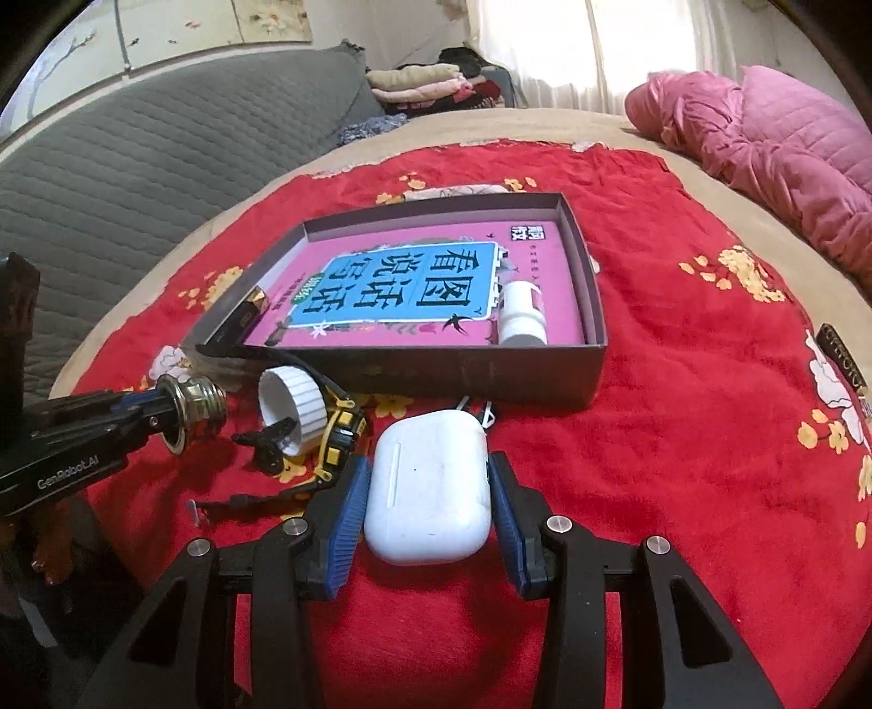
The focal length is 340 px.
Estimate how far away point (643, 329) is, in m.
0.19
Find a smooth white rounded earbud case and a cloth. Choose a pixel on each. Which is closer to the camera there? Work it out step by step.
Smooth white rounded earbud case: at (428, 508), depth ~ 9.6 cm
Cloth: at (691, 444), depth ~ 12.7 cm
Compare the depths: 9.6 < 12.7
Closer to the camera: smooth white rounded earbud case
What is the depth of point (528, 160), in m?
0.47
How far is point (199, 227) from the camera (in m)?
0.69
